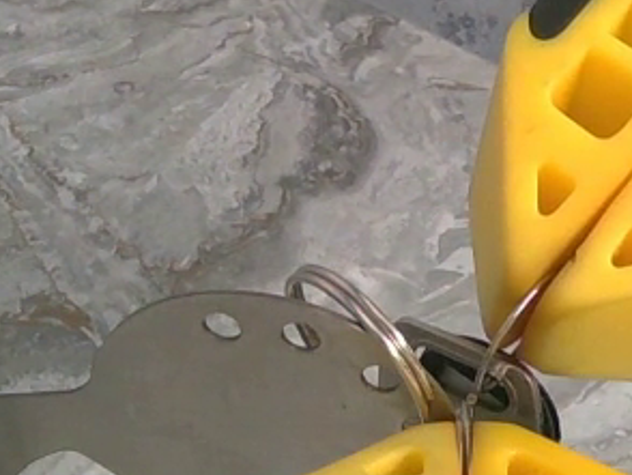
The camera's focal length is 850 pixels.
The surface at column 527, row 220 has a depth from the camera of 9.9cm.
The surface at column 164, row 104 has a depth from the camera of 53.4cm.
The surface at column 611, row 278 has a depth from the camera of 9.3cm.
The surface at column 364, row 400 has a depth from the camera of 12.3cm.
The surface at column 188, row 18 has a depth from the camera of 60.8cm.
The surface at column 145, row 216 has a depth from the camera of 46.5cm.
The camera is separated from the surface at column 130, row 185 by 47.8cm.
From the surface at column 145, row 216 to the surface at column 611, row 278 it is 39.2cm.
